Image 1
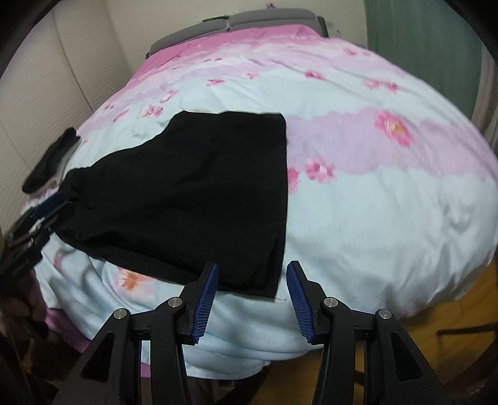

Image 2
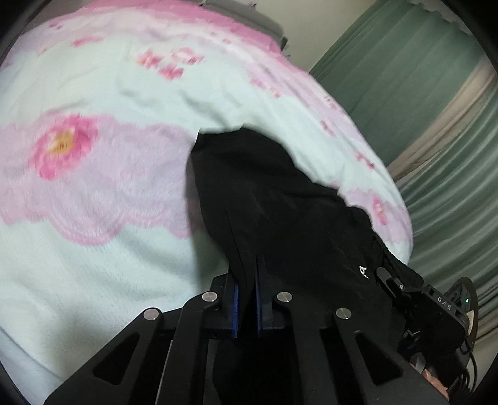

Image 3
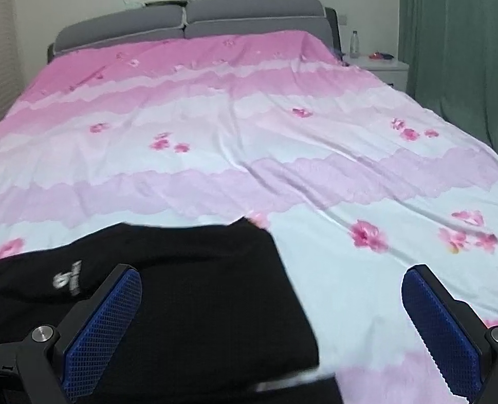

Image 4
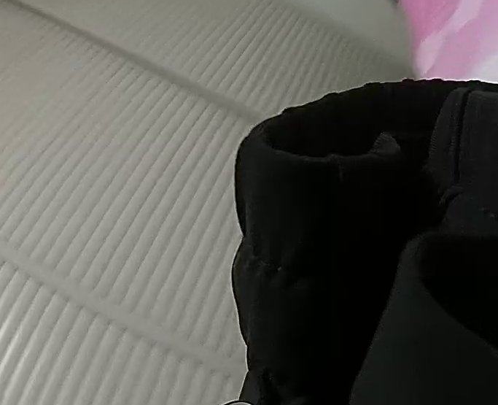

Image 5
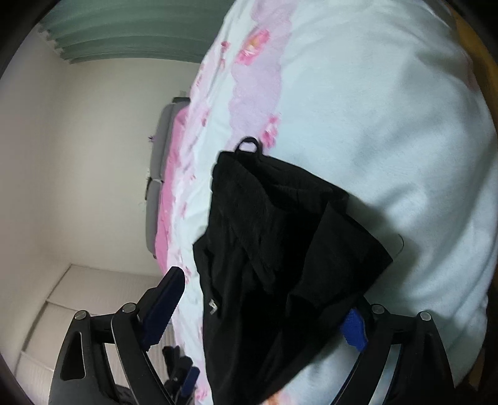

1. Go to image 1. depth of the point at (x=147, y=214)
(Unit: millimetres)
220 millimetres
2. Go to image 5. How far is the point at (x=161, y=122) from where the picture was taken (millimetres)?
1808 millimetres
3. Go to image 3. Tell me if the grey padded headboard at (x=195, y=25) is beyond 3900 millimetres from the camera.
Nope
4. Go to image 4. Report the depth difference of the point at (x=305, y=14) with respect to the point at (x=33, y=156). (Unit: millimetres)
957 millimetres
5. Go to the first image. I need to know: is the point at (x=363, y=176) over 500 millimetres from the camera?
Nope
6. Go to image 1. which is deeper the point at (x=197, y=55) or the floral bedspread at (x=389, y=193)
The point at (x=197, y=55)
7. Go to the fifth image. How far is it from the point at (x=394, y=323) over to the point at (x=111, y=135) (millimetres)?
2705 millimetres
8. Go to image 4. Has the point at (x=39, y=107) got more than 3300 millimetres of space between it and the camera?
Nope
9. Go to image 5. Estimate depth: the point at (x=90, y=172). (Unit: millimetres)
1792 millimetres
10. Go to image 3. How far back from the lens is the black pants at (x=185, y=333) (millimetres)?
332 millimetres
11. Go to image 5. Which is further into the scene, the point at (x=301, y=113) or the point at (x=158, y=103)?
The point at (x=158, y=103)
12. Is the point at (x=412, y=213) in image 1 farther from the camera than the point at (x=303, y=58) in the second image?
Nope
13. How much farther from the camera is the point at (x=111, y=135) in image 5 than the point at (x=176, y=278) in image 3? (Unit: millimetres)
1380 millimetres
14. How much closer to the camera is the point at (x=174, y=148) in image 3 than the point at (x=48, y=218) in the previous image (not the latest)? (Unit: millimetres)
583 millimetres
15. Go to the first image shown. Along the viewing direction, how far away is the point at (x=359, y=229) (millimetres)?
174 millimetres
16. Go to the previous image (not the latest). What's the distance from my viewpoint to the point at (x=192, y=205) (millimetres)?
1414 millimetres
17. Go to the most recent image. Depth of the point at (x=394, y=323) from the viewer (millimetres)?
56 millimetres
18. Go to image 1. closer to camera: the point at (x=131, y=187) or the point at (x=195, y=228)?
The point at (x=195, y=228)
